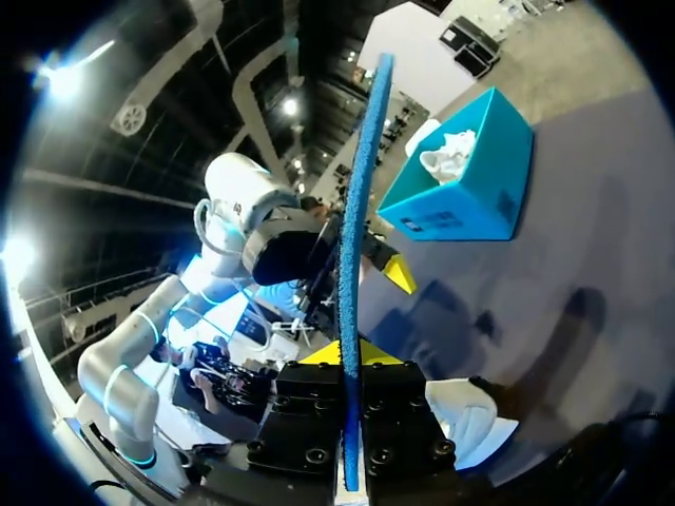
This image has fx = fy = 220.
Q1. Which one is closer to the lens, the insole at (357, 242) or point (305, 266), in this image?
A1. The insole at (357, 242).

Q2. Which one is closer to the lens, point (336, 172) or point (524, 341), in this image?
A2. Point (524, 341).

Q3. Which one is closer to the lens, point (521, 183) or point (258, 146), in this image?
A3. Point (521, 183).

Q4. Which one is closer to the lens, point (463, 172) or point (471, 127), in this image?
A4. Point (463, 172).

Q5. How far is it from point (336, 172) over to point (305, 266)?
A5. About 7384 millimetres.

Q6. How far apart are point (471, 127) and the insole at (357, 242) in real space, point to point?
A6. About 557 millimetres.

